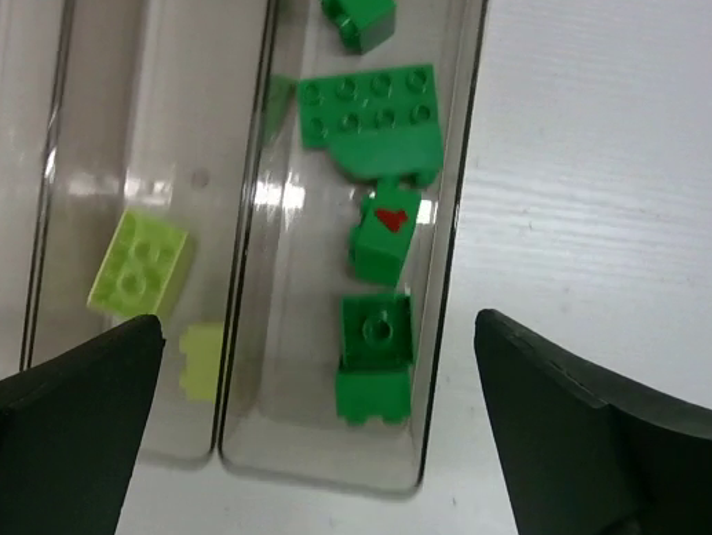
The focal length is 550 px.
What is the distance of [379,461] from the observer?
265 millimetres

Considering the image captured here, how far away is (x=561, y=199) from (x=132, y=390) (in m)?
0.205

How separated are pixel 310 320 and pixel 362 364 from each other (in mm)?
38

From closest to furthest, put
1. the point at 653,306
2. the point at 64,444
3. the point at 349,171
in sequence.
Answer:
1. the point at 64,444
2. the point at 349,171
3. the point at 653,306

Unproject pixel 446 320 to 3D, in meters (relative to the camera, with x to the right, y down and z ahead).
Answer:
(0.043, 0.025, 0.260)

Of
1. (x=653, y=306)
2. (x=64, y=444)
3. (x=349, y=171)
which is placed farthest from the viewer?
(x=653, y=306)

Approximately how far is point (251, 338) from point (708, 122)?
235 mm

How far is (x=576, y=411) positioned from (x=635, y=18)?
9.17 inches

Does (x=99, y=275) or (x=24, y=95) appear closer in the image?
(x=99, y=275)

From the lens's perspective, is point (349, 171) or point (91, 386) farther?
point (349, 171)

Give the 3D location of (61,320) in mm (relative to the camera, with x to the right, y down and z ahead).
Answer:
(-148, 27, 267)

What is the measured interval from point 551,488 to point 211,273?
19.8cm

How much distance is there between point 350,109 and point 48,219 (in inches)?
6.31

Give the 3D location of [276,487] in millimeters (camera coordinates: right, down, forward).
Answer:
(-39, 108, 268)

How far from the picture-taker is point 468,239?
0.846 ft

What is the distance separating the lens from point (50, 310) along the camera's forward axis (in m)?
0.267

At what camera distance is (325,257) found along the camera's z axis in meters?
0.261

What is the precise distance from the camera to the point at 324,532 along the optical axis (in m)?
0.268

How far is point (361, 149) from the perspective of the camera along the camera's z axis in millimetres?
234

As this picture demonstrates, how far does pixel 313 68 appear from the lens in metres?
0.256

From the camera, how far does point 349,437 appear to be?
0.869ft

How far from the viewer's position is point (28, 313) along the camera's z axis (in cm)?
26.4

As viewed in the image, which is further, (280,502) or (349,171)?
(280,502)
